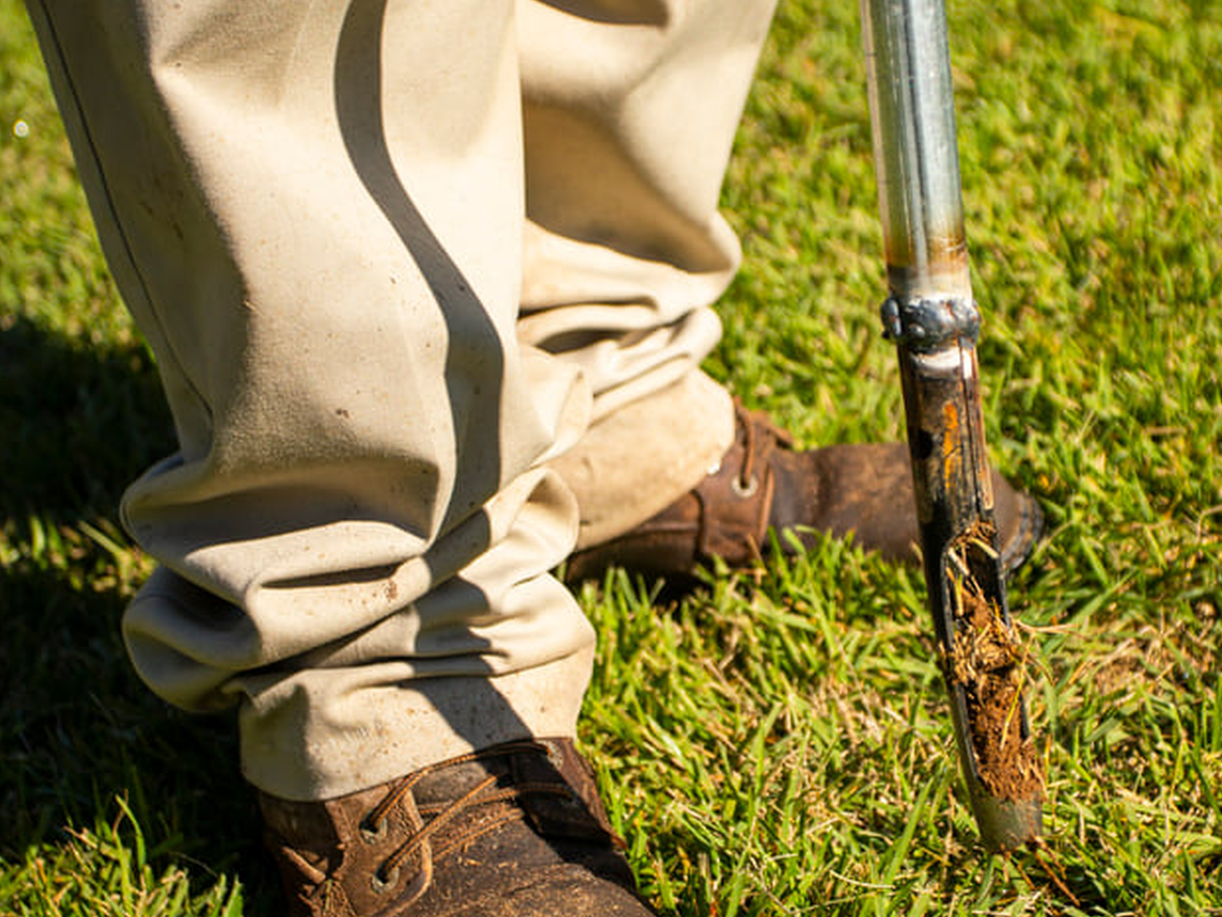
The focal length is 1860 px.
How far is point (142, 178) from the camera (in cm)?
50.1
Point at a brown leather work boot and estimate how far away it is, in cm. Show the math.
Location: (795, 511)
Opposite edges: (566, 563), (1039, 505)
Apparent span = sqrt((1039 - 566)^2 + (563 - 505)^2) = 477 px
Actual span ≈ 18.5 cm
Distance from the camera = focal length * actual span / apparent span = 1860 * 18.5 / 477 = 72.1 cm
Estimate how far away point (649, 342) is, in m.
0.689
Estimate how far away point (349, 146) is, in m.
0.526
